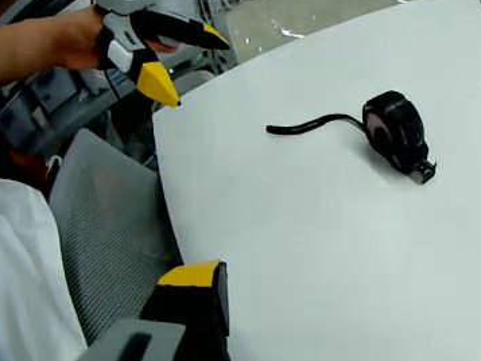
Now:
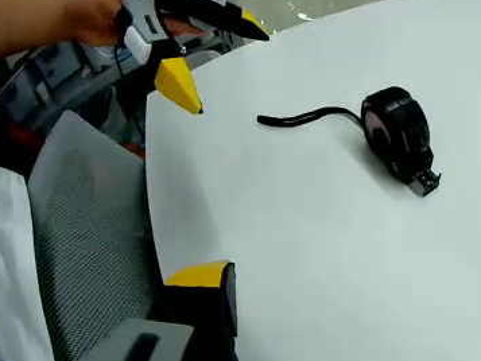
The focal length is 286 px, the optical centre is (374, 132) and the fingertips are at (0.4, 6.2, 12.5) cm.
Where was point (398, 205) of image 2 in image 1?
[399, 199]
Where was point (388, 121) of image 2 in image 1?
[388, 120]
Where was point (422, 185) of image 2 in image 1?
[420, 174]
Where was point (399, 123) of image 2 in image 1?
[397, 121]
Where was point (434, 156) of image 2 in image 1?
[429, 149]
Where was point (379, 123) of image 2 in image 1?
[380, 122]
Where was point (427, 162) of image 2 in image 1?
[424, 153]
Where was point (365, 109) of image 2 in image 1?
[366, 112]
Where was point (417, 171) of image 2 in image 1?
[415, 162]
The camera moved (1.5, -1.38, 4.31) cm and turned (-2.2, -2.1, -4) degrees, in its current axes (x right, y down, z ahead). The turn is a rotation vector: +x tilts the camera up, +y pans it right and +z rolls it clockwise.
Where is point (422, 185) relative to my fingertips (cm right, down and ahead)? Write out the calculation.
Same point in image 1: (420, 174)
Lens distortion: too large to triangulate
Depth by eye ≈ 29.7 cm
Right of the camera ≈ 5.1 cm
Down from the camera ≈ 5.7 cm
From the fingertips = (right, down, depth) − fingertips = (5.1, 5.7, 29.7) − (0.4, 6.2, 12.5) = (4.7, -0.5, 17.2) cm
Between the fingers? no
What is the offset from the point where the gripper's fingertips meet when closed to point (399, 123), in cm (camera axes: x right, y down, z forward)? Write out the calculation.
Same point in image 1: (397, 121)
Lens distortion: small
Without the rotation = (397, 121) rotated by (2.2, 2.1, 4) degrees = (409, 112)
Parallax in y = 112 − 123 = -11 px
Pixels from centre = 112 − 132 = -20 px
Depth = (focal length × move down − pixels from centre × move ahead) ÷ parallax = (286 × (-1.38) − (-20) × 4.31) ÷ (-11) = (-394.68 − (-86.2)) ÷ (-11) = -308.48 ÷ (-11) = 28.0 cm
Right of the camera = (x − centre x) × depth ÷ focal length = (399 − 374) × 28.0 ÷ 286 = 2.4 cm
Down from the camera = (y − centre y) × depth ÷ focal length = (123 − 132) × 28.0 ÷ 286 = -0.9 cm
From the fingertips = (right, down, depth) − fingertips = (2.4, -0.9, 28.0) − (0.4, 6.2, 12.5) = (2.0, -7.1, 15.5) cm
Between the fingers? no
